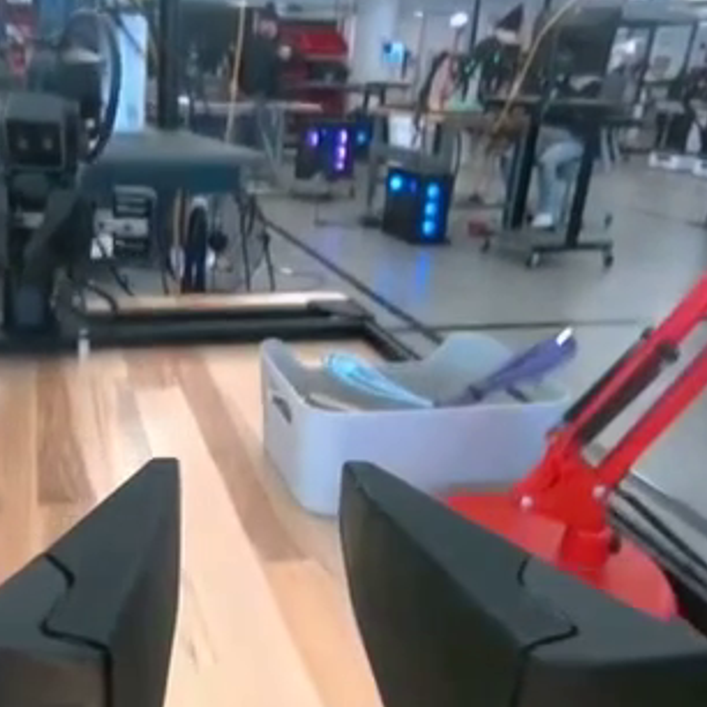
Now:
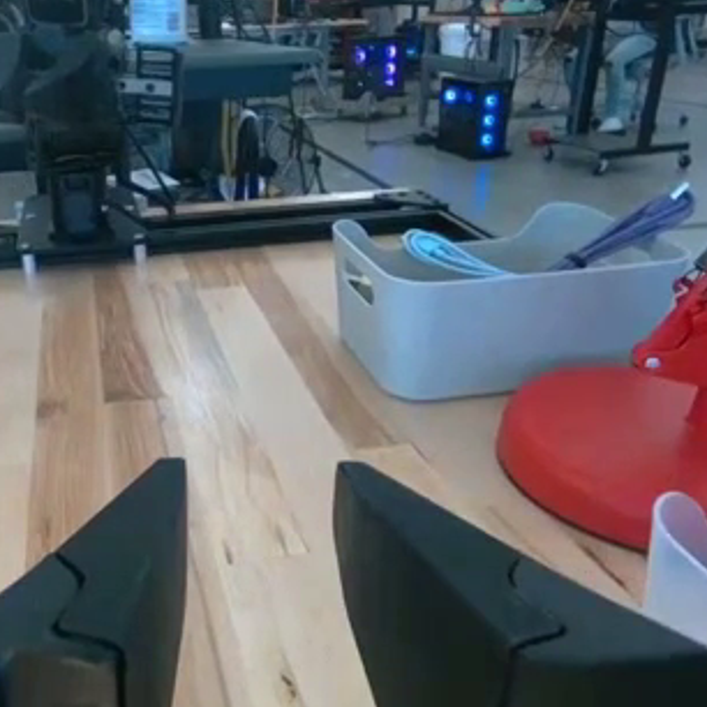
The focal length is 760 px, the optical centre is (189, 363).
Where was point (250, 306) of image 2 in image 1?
[183, 408]
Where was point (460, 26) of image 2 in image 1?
[407, 119]
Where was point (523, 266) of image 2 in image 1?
[432, 390]
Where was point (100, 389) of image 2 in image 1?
[35, 489]
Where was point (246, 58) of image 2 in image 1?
[201, 158]
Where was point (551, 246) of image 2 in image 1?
[456, 373]
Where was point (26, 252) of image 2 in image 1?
out of view
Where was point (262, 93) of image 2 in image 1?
[213, 188]
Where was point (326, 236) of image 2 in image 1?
[261, 339]
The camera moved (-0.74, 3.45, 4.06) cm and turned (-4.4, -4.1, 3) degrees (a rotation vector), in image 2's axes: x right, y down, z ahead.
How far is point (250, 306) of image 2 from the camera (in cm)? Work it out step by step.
In image 1: (183, 408)
Lens distortion: small
Without the rotation = (183, 408) rotated by (4.4, 4.1, -3) degrees = (238, 348)
Parallax in y = 348 - 306 = 42 px
Pixels from centre = 348 - 363 = -15 px
Depth = (focal length * move down - pixels from centre * move ahead) / parallax = (760 * 3.45 - (-15) * 4.06) / 42 = (2622 - (-60.9)) / 42 = 2682.9 / 42 = 63.9 cm
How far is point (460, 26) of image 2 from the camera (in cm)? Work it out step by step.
In image 1: (407, 119)
Lens distortion: small
Without the rotation = (407, 119) rotated by (4.4, 4.1, -3) degrees = (459, 33)
Parallax in y = 33 - 26 = 7 px, too small to triangulate
Depth ≈ 492.2 cm
